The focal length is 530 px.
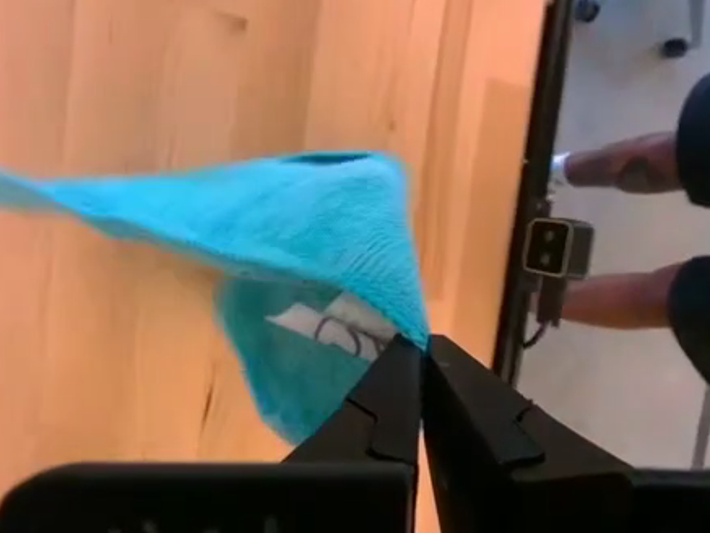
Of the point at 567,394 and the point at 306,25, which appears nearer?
the point at 306,25

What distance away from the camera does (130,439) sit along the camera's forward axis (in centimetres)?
33.7

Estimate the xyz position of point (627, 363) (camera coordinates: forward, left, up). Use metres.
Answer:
(1.704, -0.904, -0.320)

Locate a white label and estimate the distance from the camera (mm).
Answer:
[332, 329], 129 mm

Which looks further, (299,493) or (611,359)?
(611,359)

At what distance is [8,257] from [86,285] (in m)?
0.042

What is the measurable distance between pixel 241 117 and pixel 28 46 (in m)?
0.119

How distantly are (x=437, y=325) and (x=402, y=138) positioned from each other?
14.8 cm

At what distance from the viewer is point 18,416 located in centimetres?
31.2

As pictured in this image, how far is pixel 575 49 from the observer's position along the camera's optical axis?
1.377 metres

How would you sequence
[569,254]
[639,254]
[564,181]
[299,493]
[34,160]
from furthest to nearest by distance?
[639,254]
[564,181]
[569,254]
[34,160]
[299,493]

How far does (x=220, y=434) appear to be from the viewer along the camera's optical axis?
359 mm

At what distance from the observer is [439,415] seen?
0.288 ft

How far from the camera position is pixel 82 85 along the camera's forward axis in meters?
0.303

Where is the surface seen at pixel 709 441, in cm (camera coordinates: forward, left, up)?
(189.5, -131.8, -65.0)

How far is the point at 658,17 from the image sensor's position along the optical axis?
1.481m

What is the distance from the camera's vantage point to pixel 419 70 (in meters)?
0.383

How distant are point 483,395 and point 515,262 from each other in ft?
1.237
